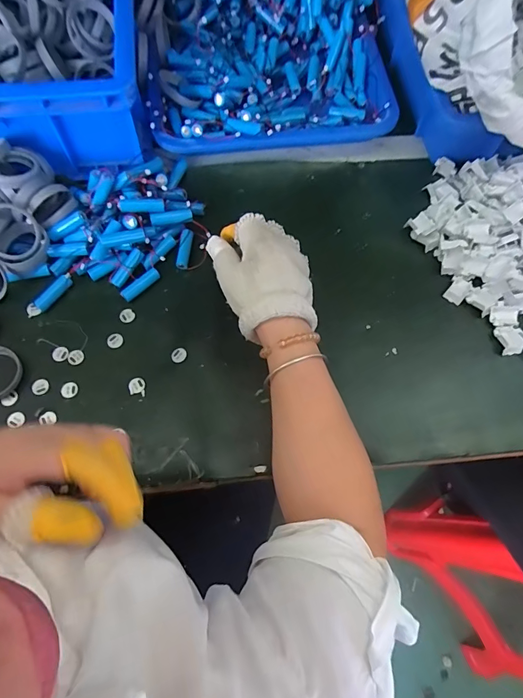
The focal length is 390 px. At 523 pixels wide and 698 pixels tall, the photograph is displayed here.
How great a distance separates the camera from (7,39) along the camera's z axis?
488mm

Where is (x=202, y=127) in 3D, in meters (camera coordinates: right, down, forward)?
(-0.077, -0.282, 0.525)

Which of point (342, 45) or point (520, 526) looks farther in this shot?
point (342, 45)

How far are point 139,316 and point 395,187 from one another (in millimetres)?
375

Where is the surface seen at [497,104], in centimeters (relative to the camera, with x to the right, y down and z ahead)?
(25.2, -25.9, 44.1)

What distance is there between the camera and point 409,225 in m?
0.503

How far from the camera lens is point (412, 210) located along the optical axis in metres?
0.517

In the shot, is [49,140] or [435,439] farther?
[49,140]

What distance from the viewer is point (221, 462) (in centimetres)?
38.8

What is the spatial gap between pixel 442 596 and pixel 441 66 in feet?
3.564

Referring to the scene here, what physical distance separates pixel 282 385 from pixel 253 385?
7.0 cm

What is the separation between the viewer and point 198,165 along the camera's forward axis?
1.768 ft

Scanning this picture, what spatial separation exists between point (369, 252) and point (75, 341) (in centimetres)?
36.7

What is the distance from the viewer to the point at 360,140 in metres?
0.554

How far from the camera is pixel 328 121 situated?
0.541 m

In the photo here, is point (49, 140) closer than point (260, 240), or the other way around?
point (260, 240)

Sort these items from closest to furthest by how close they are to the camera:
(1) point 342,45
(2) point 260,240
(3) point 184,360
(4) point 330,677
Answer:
(4) point 330,677 < (2) point 260,240 < (3) point 184,360 < (1) point 342,45

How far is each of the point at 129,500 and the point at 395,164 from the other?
0.548 meters

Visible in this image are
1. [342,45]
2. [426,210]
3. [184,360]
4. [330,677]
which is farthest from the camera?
[342,45]

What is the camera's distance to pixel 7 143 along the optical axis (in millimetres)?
463

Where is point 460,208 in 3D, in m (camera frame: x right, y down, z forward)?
(0.250, -0.175, 0.511)

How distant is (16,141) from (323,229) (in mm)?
370

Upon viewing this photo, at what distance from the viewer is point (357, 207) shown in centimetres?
52.5
